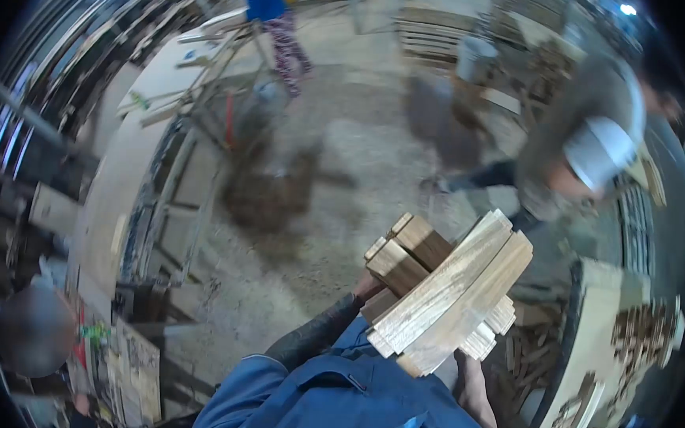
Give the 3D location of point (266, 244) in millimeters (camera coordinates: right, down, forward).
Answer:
(-536, 215, 1634)

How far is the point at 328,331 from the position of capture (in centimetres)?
39.2

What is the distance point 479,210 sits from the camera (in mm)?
1457

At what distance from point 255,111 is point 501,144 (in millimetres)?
2188

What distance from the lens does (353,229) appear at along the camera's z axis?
159.0 centimetres

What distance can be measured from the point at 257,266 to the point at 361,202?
85.5 centimetres

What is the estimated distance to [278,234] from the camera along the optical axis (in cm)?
166.9

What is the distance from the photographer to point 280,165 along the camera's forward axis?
1915mm

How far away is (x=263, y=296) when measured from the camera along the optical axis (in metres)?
1.533

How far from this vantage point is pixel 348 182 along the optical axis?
5.838ft

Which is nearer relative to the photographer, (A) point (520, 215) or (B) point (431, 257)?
(B) point (431, 257)

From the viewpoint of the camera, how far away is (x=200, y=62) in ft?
4.283

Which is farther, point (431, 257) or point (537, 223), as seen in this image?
point (537, 223)

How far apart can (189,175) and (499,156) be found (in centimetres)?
254.4

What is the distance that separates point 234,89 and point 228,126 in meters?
0.444

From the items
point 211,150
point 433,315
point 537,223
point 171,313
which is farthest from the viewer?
point 211,150

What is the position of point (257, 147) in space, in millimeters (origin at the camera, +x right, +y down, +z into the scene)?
(-727, -581, 1944)

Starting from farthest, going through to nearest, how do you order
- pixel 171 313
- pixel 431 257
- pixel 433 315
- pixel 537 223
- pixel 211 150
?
1. pixel 211 150
2. pixel 171 313
3. pixel 537 223
4. pixel 431 257
5. pixel 433 315

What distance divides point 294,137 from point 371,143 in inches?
26.48

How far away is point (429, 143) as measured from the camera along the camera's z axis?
1719 mm

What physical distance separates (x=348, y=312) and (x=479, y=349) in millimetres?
242

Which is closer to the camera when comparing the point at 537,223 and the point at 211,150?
the point at 537,223

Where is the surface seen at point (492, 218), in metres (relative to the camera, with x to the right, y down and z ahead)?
(0.203, 0.004, 0.282)
